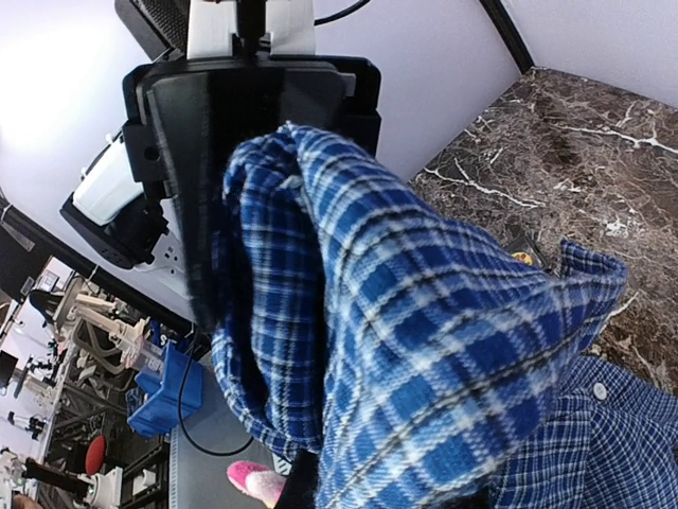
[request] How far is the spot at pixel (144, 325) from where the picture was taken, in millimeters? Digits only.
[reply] 1322
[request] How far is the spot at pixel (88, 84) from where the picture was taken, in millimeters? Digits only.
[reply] 505
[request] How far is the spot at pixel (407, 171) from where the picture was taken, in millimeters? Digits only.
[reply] 717
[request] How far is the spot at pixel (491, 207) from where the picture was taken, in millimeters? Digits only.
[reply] 527
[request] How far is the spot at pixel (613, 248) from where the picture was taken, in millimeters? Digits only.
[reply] 346
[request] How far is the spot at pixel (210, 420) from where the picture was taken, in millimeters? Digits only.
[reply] 721
